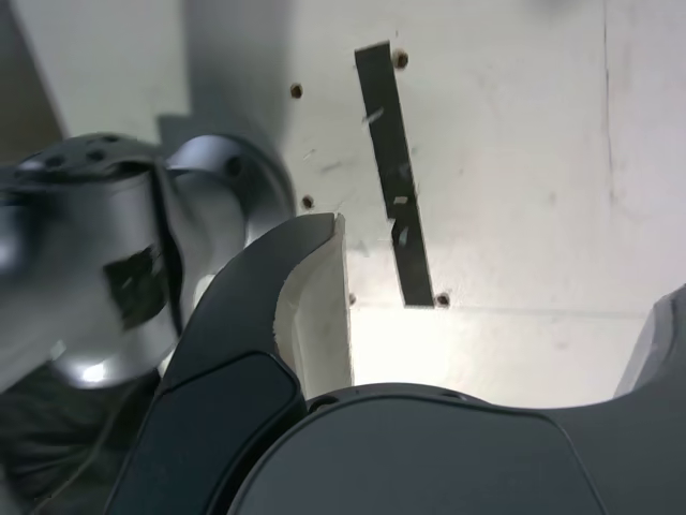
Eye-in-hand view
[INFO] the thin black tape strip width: 0.02 meters.
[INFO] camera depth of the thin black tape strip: 0.22 meters.
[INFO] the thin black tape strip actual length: 0.15 meters.
